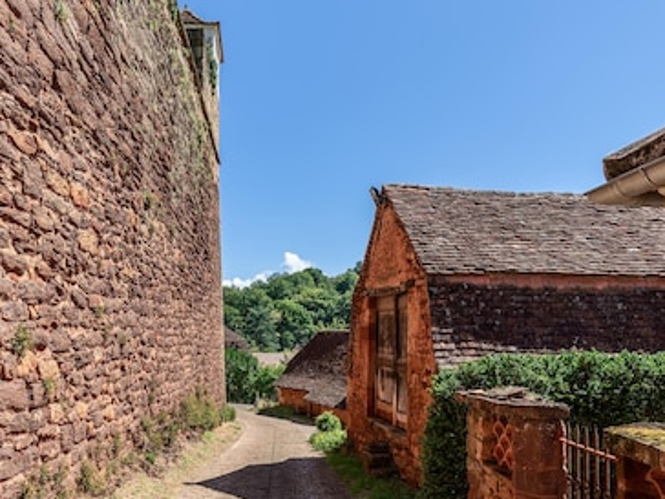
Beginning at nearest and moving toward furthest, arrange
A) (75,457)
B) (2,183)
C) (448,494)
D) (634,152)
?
(634,152) → (2,183) → (75,457) → (448,494)

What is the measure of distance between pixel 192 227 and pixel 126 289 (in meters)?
5.46

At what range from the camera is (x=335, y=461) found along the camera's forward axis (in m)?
12.5

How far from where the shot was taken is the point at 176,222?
11.8 meters

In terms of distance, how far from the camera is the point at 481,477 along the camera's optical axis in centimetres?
590

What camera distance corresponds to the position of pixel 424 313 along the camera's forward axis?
949cm

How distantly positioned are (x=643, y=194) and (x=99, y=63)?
6729 millimetres

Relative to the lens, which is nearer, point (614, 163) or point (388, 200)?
point (614, 163)

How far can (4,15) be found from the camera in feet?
16.7

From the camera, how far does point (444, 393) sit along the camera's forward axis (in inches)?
310

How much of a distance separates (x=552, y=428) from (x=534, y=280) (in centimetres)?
542

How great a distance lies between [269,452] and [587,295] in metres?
7.83

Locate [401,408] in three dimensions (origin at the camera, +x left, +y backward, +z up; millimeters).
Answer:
(-1282, -10747, -2954)

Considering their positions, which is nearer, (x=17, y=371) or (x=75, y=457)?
(x=17, y=371)

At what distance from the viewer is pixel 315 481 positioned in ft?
33.5

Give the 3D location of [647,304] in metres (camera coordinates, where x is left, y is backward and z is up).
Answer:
(-5.75, -10.45, -1.00)

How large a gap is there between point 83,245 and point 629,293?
907 centimetres

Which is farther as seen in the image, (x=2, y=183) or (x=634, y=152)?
(x=2, y=183)

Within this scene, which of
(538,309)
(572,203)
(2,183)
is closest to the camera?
(2,183)

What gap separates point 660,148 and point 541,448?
11.0 ft

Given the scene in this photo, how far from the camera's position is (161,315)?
10433mm

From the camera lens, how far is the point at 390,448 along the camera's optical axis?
34.9ft

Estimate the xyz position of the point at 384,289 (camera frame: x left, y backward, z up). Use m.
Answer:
(-1.03, -11.44, -0.80)
